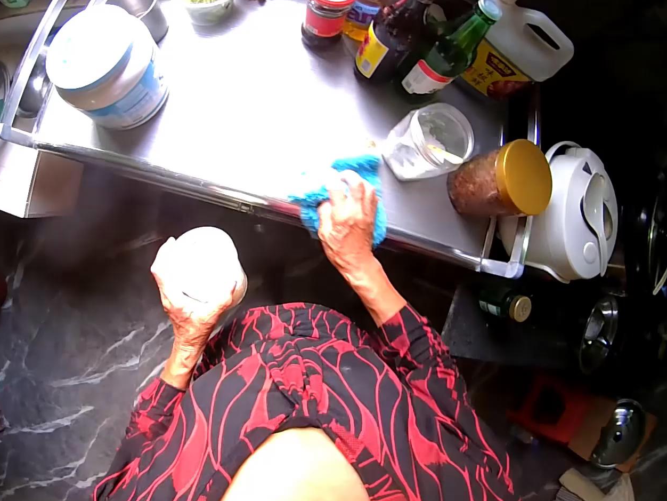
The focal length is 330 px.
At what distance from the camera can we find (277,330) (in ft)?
1.46

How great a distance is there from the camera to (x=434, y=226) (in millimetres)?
510

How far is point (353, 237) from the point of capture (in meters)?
0.42

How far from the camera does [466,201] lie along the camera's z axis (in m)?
0.46

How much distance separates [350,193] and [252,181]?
0.474ft

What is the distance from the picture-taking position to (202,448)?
0.21m

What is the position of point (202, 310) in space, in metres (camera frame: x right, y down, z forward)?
(-0.148, 0.071, 0.351)

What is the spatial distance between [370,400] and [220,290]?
204mm

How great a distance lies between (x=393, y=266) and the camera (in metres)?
1.30

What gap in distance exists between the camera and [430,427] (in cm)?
26.8

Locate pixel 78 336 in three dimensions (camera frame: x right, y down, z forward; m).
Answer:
(-1.191, 0.441, 1.184)

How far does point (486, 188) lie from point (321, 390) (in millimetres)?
327

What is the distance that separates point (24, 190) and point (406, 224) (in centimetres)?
72.2

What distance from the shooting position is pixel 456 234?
0.52m

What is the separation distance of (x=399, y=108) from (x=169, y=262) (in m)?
0.40

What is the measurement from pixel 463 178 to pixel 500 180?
9.5cm

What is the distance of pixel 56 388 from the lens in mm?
1147

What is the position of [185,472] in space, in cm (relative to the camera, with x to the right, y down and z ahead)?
(-10.1, 17.1, 18.8)
